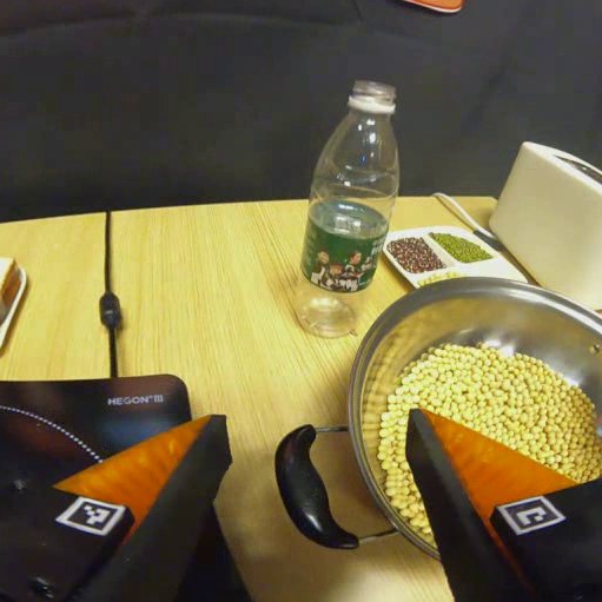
What's the bottle @ (354, 190)'s width? Answer: approx. 1.9 inches
What's the distance from my viewpoint to the white divided dish @ (495, 266)? Answer: approx. 15.2 inches
how far away is the bottle @ (354, 190) from the camera in this shot Answer: approx. 7.8 inches
